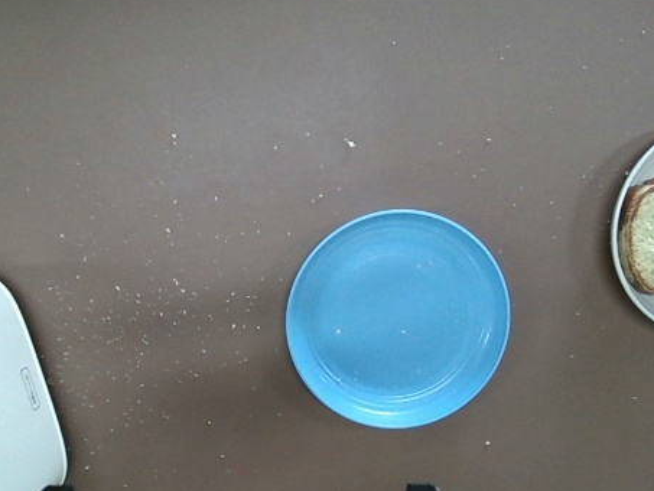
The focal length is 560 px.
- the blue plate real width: 20 cm.
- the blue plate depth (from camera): 51 cm.
